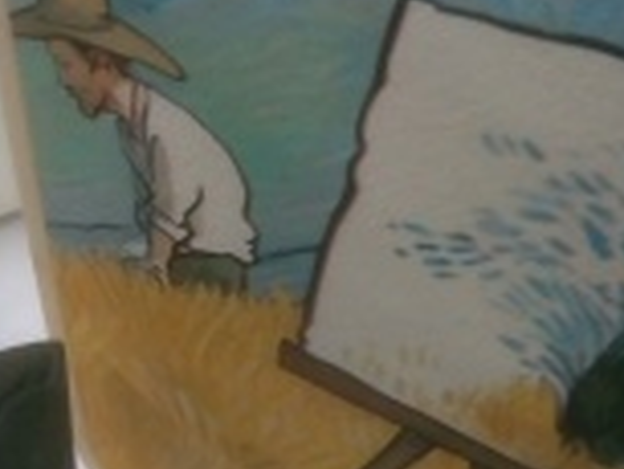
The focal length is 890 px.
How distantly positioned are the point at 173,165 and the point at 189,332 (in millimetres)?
17

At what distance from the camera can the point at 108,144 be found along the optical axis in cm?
8.0

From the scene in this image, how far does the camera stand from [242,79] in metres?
0.072

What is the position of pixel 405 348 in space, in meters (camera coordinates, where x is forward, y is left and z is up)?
(0.078, -0.008, -0.010)

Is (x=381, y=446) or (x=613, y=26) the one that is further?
(x=381, y=446)

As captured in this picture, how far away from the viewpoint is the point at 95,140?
0.081 meters

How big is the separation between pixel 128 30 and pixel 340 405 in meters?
0.038

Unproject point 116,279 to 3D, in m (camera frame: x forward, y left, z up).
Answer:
(0.087, 0.019, -0.005)

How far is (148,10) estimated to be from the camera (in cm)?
7.2

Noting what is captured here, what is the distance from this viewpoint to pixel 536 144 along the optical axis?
0.215 feet

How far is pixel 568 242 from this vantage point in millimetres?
67

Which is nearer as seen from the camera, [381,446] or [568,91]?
[568,91]

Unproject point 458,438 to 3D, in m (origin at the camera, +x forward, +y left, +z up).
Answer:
(0.079, -0.013, -0.019)

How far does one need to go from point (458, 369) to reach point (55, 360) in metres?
0.043

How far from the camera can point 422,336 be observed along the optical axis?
0.076 m

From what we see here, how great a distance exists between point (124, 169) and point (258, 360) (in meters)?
0.022

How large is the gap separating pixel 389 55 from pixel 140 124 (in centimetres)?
2.3

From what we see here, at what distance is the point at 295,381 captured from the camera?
84 mm

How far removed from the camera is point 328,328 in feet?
0.262
